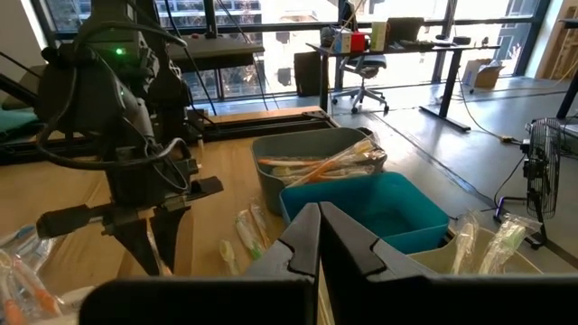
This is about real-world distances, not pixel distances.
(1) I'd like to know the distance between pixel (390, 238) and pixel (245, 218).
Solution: 0.218 m
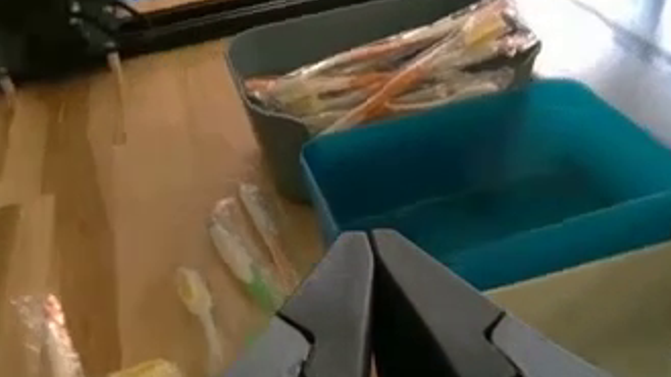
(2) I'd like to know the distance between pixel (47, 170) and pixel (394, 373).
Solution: 0.488 m
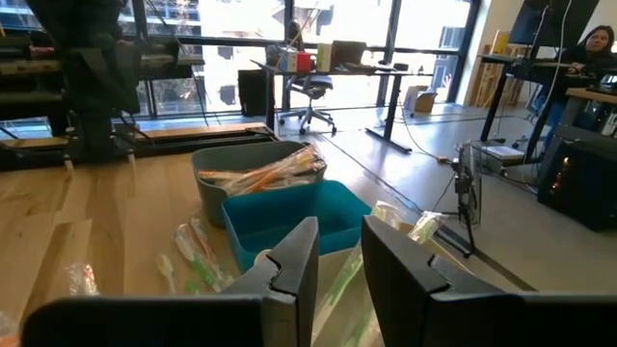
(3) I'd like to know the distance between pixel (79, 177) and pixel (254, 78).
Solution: 3.104 m
